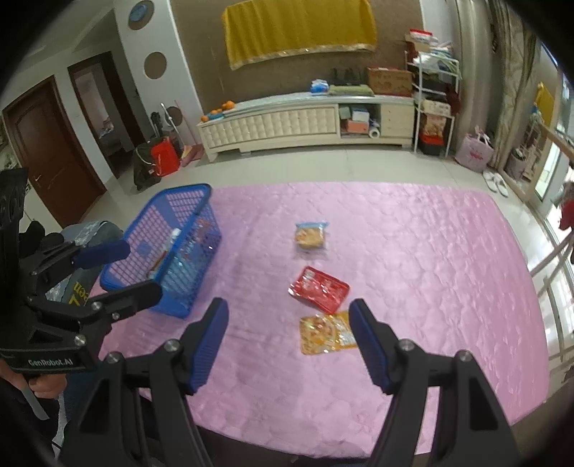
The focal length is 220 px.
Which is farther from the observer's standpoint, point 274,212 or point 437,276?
point 274,212

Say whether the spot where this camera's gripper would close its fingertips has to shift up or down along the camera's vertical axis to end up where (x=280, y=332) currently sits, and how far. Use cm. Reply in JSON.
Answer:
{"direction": "down", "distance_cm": 9.7}

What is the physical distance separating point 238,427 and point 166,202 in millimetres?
468

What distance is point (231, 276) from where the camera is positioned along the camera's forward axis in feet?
1.315

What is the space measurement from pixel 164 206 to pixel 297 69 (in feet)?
5.357

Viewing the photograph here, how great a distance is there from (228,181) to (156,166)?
2.888 ft

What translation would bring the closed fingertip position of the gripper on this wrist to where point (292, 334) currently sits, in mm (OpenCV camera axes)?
(6, 99, 181)

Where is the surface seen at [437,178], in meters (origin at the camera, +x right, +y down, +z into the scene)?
(0.984, -0.431, 1.152)

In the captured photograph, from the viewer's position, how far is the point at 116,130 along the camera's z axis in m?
2.510

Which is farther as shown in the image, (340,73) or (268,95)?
(268,95)

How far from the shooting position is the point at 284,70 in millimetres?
1362

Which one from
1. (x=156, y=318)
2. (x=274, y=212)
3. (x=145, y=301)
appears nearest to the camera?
(x=145, y=301)

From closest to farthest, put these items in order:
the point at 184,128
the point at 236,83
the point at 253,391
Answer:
the point at 253,391 < the point at 236,83 < the point at 184,128

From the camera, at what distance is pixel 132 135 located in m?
2.619

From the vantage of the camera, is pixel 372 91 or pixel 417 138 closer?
pixel 372 91

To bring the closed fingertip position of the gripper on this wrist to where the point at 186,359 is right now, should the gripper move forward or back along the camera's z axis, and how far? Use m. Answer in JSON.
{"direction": "back", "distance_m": 0.063}

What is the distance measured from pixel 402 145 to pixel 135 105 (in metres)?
3.579

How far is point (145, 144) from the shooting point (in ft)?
5.216

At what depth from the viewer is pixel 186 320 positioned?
350mm

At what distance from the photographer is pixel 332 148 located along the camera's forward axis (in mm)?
1531

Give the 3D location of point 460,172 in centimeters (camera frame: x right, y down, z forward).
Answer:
(125.2, -51.7, 116.3)

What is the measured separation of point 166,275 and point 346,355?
0.287 meters

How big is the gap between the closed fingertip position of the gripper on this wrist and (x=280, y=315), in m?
0.220

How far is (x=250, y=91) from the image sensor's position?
1.547 metres

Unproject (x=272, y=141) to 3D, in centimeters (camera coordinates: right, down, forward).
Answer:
(-12.1, -79.4, 156.2)

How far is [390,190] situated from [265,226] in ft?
1.021

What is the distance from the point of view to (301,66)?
1321 millimetres
